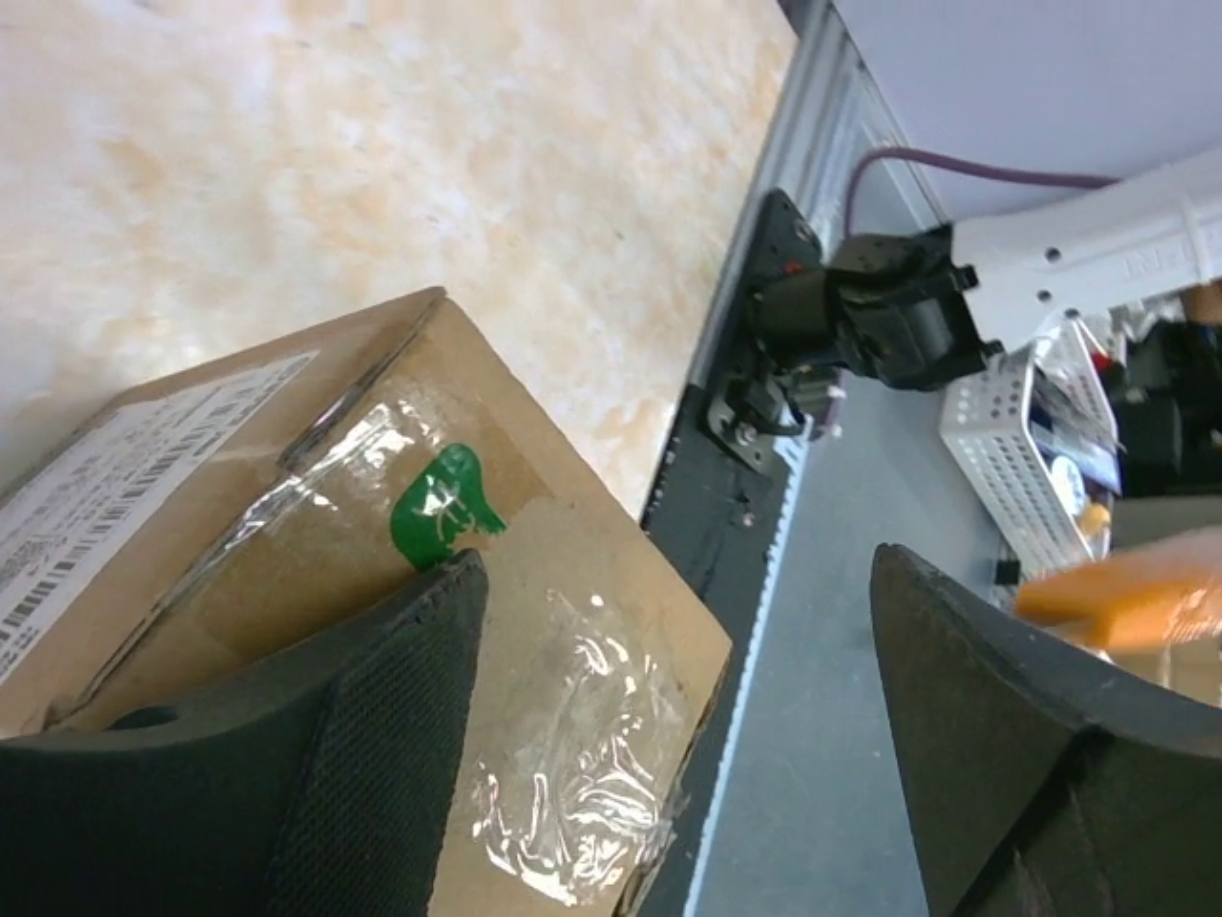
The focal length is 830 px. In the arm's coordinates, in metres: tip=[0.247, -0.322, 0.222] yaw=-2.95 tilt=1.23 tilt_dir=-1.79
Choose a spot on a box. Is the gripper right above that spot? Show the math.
Box: pixel (298, 469)
Going straight down, the gripper lands at: (575, 569)
Gap right in the image ≈ -0.061 m
Gap up in the image ≈ 0.013 m
Image right, in the arm's axes = (cos(yaw), sin(yaw)) = (cos(-2.95), sin(-2.95)) = (-0.982, -0.190)
Image up, in the arm's axes = (-sin(yaw), cos(yaw)) = (0.190, -0.982)
Move = gap right · image right + gap up · image up = -0.061 · (-0.982, -0.190) + 0.013 · (0.190, -0.982) = (0.062, -0.001) m
New position = tip + move = (0.247, -0.322) + (0.062, -0.001) = (0.309, -0.323) m
Length of the move = √(0.062² + (-0.001)²) = 0.062 m
Lined up (within 0.02 m)? 0.062 ≥ 0.02, so no
